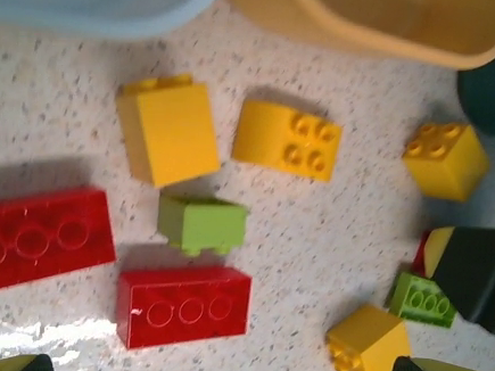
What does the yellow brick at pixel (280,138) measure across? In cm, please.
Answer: 3
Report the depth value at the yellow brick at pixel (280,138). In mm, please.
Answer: 222
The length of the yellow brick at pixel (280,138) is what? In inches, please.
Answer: 2
